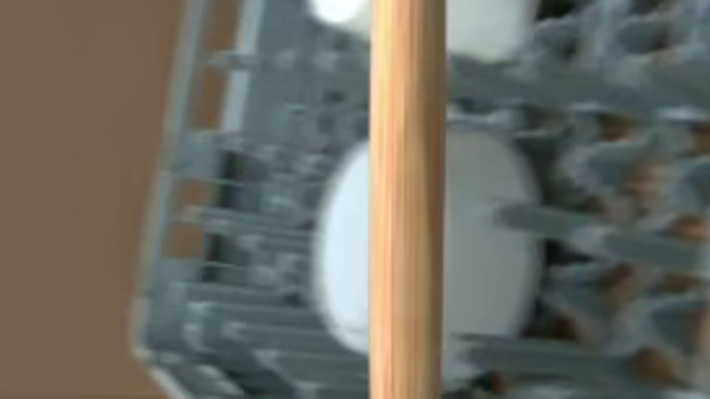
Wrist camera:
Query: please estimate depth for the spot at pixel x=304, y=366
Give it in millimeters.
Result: 445 mm
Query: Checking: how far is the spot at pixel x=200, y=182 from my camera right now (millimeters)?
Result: 638 mm
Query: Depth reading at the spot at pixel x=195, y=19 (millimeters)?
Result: 626 mm
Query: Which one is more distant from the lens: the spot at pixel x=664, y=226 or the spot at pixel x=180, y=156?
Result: The spot at pixel x=180, y=156
